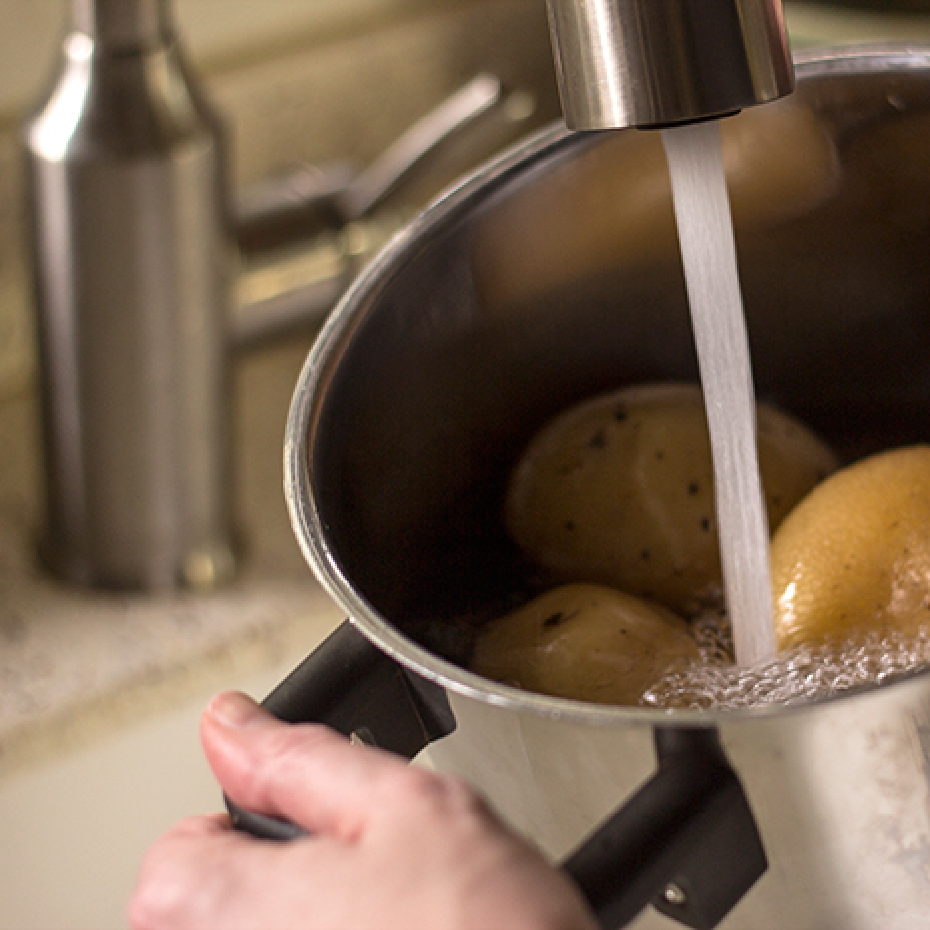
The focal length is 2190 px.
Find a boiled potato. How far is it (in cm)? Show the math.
Location: (646, 492)
Opposite edges: (506, 520), (833, 457)
Apparent span = √((833 - 506)² + (520 - 457)²) = 333 px
Real span ≈ 8.6 cm
Depth = focal length · real span / apparent span = 2190 · 8.6 / 333 = 56.6 cm
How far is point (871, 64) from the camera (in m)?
0.532
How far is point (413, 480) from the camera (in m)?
0.526
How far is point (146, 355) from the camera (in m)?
0.662
